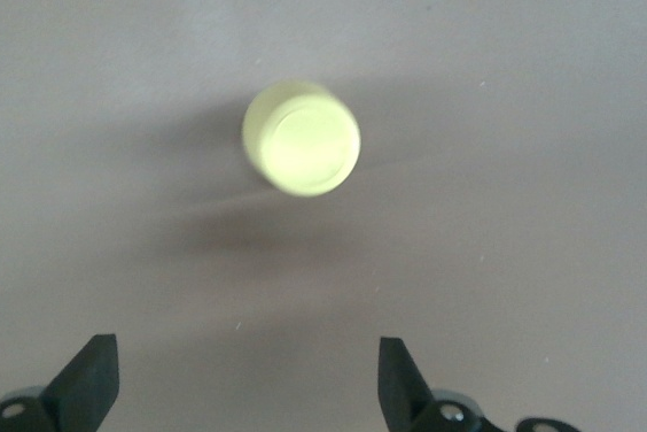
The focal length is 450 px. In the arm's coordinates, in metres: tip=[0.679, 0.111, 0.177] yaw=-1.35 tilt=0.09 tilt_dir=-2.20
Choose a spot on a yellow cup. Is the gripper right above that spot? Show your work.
Yellow cup: at (301, 140)
Going straight down, the gripper lands at: (252, 221)
Error right in the picture ≈ 0.029 m
Error up in the picture ≈ 0.068 m
Picture right, in the arm's axes = (cos(yaw), sin(yaw)) = (cos(-1.35), sin(-1.35)) = (0.219, -0.976)
Picture up, in the arm's axes = (-sin(yaw), cos(yaw)) = (0.976, 0.219)
Move = error right × picture right + error up × picture up = 0.029 × (0.219, -0.976) + 0.068 × (0.976, 0.219) = (0.073, -0.013) m
Goal = tip + move = (0.679, 0.111) + (0.073, -0.013) = (0.752, 0.098) m
Distance to move = √(0.073² + (-0.013)²) = 0.074 m
Lined up (within 0.02 m)? 0.074 ≥ 0.02, so no
